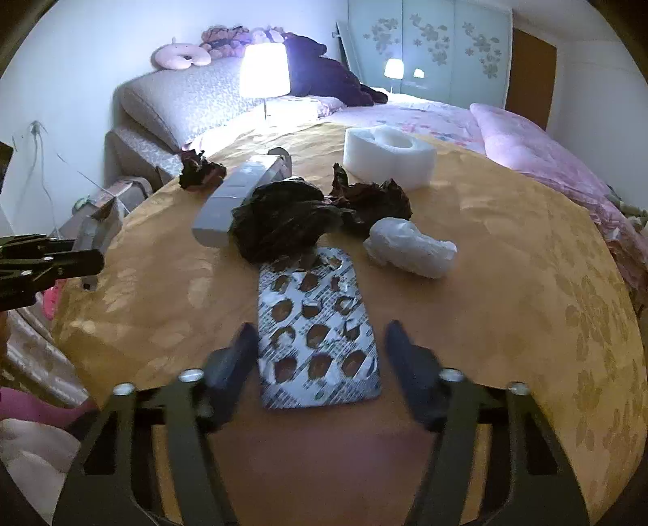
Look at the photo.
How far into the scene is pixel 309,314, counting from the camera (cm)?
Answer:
12.2
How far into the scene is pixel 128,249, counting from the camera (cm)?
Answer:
17.4
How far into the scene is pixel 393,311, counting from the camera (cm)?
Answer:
13.4
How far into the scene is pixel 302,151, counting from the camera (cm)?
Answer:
28.8
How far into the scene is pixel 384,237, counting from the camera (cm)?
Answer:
14.2
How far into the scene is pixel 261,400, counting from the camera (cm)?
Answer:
10.1
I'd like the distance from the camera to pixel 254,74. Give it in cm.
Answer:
57.7
